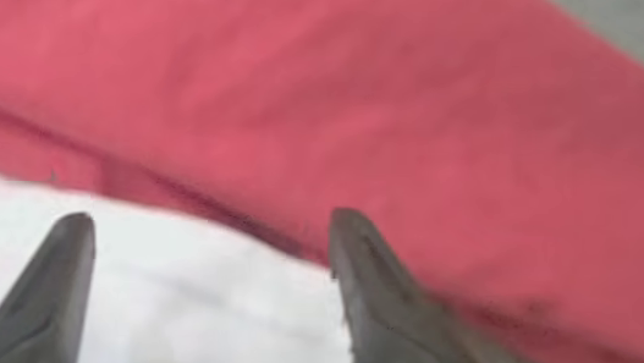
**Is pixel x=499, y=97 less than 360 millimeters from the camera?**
yes

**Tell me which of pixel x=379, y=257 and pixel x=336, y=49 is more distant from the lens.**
pixel x=336, y=49

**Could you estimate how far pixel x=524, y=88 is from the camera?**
157 millimeters

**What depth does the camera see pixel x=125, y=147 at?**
131 millimeters

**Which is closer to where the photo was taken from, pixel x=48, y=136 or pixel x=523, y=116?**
pixel x=48, y=136

